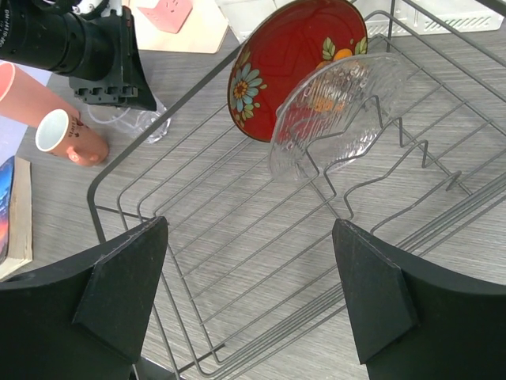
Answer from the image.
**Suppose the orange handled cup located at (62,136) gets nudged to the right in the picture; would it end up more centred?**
yes

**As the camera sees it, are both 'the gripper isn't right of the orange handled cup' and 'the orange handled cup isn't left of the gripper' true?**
no

